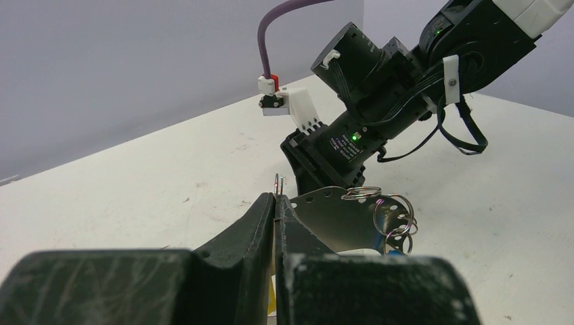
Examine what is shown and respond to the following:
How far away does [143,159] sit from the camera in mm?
575

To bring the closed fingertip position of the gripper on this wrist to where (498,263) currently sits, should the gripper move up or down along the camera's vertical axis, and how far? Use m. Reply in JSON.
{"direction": "down", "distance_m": 0.091}

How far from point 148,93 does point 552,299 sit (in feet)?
2.447

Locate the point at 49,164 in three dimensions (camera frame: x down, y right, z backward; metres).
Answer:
(-0.003, -0.502, -0.615)

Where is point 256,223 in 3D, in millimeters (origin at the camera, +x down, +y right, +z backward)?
(20, -10, -101)

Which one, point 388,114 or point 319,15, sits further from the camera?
point 319,15

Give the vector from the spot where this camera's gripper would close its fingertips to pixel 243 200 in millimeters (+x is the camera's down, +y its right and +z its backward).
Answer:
(35, -59, -300)

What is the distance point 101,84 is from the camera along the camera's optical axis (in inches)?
23.74

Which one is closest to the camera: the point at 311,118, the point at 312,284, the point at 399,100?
the point at 312,284

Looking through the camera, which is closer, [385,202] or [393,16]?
[385,202]

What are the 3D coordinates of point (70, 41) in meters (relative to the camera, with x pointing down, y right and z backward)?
(-0.232, -0.402, -0.540)

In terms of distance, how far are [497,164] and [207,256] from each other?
51.9 cm

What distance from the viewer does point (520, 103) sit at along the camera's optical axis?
648 millimetres

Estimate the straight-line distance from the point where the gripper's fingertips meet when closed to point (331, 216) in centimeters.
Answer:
3.2

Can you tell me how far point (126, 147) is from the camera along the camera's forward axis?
61.9 cm

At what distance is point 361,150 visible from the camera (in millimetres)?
304

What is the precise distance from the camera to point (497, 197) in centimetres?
39.8

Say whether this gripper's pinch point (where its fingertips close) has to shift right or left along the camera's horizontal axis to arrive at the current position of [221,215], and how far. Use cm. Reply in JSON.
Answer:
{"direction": "left", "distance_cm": 8.9}

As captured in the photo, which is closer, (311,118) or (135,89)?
(311,118)

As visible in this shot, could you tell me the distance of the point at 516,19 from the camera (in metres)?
0.210

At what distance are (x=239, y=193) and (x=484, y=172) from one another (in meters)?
0.380

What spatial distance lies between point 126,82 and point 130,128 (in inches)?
4.21

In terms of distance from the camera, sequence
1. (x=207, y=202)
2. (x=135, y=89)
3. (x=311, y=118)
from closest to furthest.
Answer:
(x=311, y=118) → (x=207, y=202) → (x=135, y=89)

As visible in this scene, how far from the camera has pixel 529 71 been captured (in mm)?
612

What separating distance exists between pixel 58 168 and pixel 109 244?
11.52 inches

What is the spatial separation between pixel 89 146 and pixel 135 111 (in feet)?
0.410

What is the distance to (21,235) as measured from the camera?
436 mm
